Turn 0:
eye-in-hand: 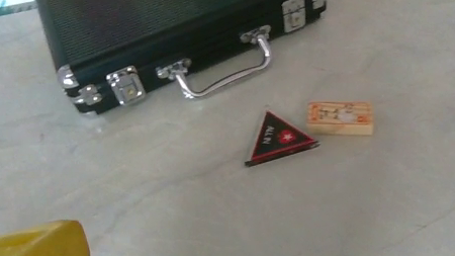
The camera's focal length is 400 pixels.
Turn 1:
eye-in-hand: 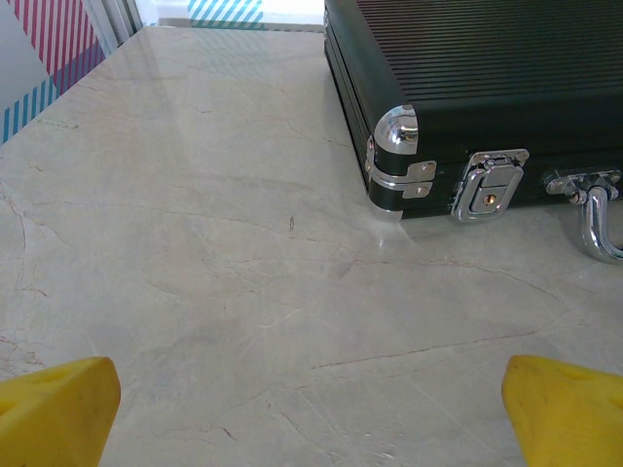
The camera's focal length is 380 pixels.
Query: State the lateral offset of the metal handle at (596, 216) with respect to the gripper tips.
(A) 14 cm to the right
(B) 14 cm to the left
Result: (A)
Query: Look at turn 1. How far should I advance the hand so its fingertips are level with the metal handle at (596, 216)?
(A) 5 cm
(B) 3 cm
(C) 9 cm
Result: (C)
